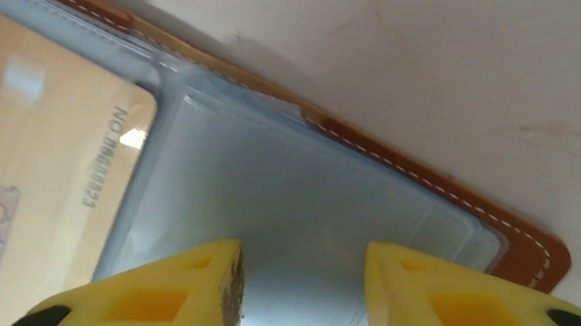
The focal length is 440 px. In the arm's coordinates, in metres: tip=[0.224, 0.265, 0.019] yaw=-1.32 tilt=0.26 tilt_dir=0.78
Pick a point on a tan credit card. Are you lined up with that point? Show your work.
Tan credit card: pixel (46, 131)
Spot straight below the gripper: (308, 251)
Offset right in the picture ≈ -0.060 m
Offset up in the picture ≈ 0.026 m
Picture right, in the arm's axes = (cos(yaw), sin(yaw)) = (cos(-1.32), sin(-1.32)) = (0.248, -0.969)
Picture up, in the arm's axes = (-sin(yaw), cos(yaw)) = (0.969, 0.248)
Move = offset right × picture right + offset up × picture up = -0.060 × (0.248, -0.969) + 0.026 × (0.969, 0.248) = (0.010, 0.065) m
Target = tip + move = (0.224, 0.265) + (0.010, 0.065) = (0.234, 0.330) m
Length of the move = √(0.010² + 0.065²) = 0.066 m
Lined up (within 0.02 m)? 0.066 ≥ 0.02, so no
